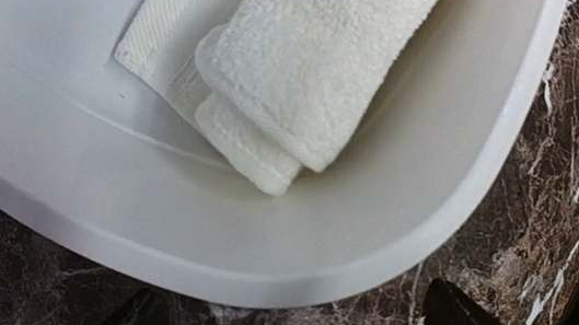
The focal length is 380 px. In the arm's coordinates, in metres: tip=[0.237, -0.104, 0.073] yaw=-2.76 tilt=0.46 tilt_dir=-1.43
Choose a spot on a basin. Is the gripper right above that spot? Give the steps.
Basin: at (453, 201)
Going straight down, the gripper lands at: (279, 241)
Error right in the image ≈ 0.032 m
Error up in the image ≈ 0.032 m
Image right, in the arm's axes = (cos(yaw), sin(yaw)) = (cos(-2.76), sin(-2.76)) = (-0.928, -0.372)
Image up, in the arm's axes = (-sin(yaw), cos(yaw)) = (0.372, -0.928)
Move = error right × image right + error up × image up = 0.032 × (-0.928, -0.372) + 0.032 × (0.372, -0.928) = (-0.018, -0.042) m
Target = tip + move = (0.237, -0.104) + (-0.018, -0.042) = (0.219, -0.146) m
Distance to move = √((-0.018)² + (-0.042)²) = 0.046 m
Lined up (within 0.02 m)? 0.046 ≥ 0.02, so no
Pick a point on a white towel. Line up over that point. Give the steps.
White towel: at (331, 32)
Going straight down, the gripper lands at: (279, 241)
Error right in the image ≈ 0.009 m
Error up in the image ≈ 0.074 m
Image right, in the arm's axes = (cos(yaw), sin(yaw)) = (cos(-2.76), sin(-2.76)) = (-0.928, -0.372)
Image up, in the arm's axes = (-sin(yaw), cos(yaw)) = (0.372, -0.928)
Move = error right × image right + error up × image up = 0.009 × (-0.928, -0.372) + 0.074 × (0.372, -0.928) = (0.019, -0.072) m
Target = tip + move = (0.237, -0.104) + (0.019, -0.072) = (0.256, -0.176) m
Distance to move = √(0.019² + (-0.072)²) = 0.074 m
Lined up before the move (within 0.02 m)? 0.074 ≥ 0.02, so no
